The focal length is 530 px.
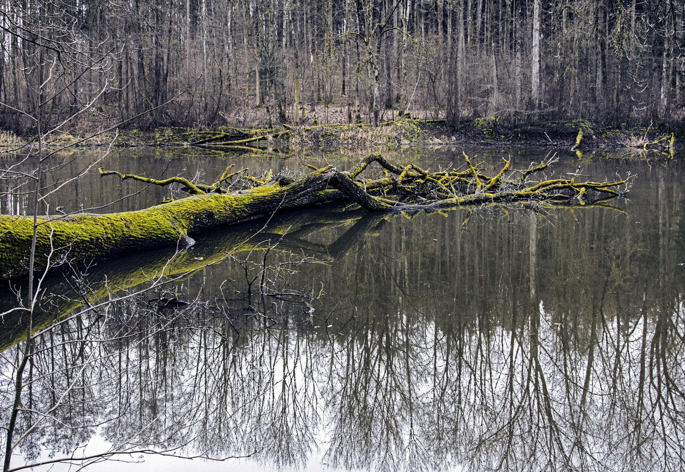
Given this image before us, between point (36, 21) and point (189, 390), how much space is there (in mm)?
3954

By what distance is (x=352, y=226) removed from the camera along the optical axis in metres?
8.66

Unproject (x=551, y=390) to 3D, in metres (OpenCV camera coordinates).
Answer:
(1.44, 1.07, 3.65)

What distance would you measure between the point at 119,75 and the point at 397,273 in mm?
29202

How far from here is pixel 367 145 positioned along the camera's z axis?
26.3 m

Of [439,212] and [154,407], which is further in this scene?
[439,212]

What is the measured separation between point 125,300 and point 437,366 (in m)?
2.98

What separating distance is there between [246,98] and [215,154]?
14.6m

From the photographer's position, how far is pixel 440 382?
12.3 feet

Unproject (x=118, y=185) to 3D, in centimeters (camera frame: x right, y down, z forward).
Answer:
(-512, -114, 1209)

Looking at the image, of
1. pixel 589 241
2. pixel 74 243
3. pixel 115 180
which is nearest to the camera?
pixel 74 243

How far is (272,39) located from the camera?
109 feet

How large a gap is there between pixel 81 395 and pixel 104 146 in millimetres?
22038

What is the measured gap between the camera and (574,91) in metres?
28.0

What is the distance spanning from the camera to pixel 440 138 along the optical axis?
28344 mm

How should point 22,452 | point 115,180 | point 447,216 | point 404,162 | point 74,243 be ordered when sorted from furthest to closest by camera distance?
point 404,162 > point 115,180 > point 447,216 > point 74,243 > point 22,452

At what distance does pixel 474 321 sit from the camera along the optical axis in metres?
4.64

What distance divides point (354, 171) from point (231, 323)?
19.3 feet

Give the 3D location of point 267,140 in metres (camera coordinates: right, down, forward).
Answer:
(-3.96, -4.99, 27.83)

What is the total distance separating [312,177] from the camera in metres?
9.07

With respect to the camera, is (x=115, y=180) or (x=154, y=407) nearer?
(x=154, y=407)

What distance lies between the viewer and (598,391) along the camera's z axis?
3623mm
